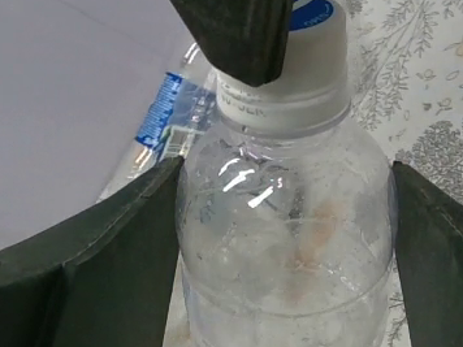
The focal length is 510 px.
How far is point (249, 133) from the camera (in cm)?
11.5
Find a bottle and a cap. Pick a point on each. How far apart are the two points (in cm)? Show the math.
Bottle: at (288, 205), depth ≈ 11.6 cm
Cap: at (311, 92), depth ≈ 10.9 cm
Gap in the image plane ≈ 2.6 cm
Depth gap = 11.6 - 10.9 = 0.7 cm
Straight-line distance = √(gap in the image plane² + depth gap²) = √(2.6² + 0.7²) = 2.7 cm
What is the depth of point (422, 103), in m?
0.325
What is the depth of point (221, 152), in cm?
12.2
